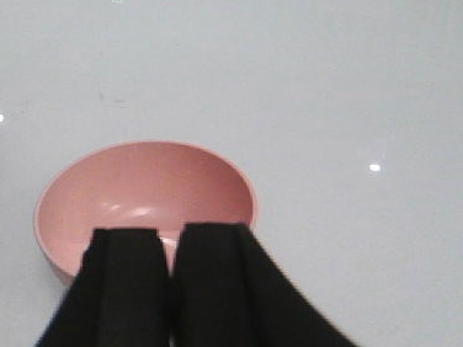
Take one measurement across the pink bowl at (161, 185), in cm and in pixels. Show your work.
Real span ≈ 13.6 cm
Opposite edges: (34, 220), (251, 189)
Apparent span = √((251 - 34)² + (220 - 189)²) = 219 px
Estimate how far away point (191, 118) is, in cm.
55.7
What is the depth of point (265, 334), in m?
0.080
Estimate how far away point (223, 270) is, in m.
0.095
